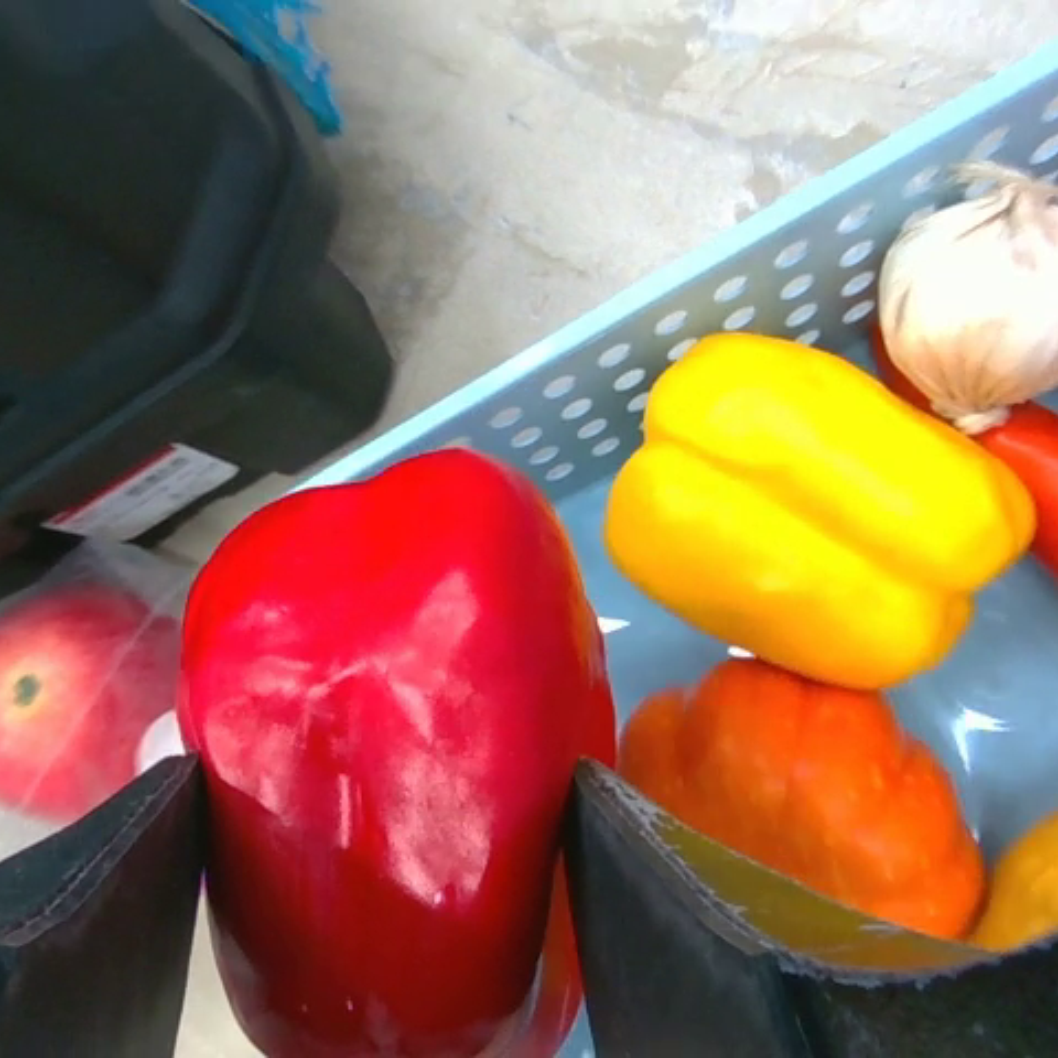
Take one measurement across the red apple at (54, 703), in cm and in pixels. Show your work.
Physical span ≈ 6.9 cm
Opposite edges: (0, 801), (118, 592)
Apparent span = √((118 - 0)² + (801 - 592)²) = 240 px
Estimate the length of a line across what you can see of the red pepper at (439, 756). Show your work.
Physical span ≈ 6.1 cm
Opposite edges: (208, 792), (613, 730)
Apparent span = √((613 - 208)² + (792 - 730)²) = 410 px
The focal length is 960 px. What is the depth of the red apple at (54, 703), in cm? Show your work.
Distance = focal length · physical span / apparent span = 960 · 6.9 / 240 = 27.6 cm
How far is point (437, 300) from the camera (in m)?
0.330
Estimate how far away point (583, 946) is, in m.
0.127
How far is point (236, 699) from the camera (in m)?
0.128
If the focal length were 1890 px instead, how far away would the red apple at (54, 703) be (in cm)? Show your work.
Distance = focal length · physical span / apparent span = 1890 · 6.9 / 240 = 54.3 cm
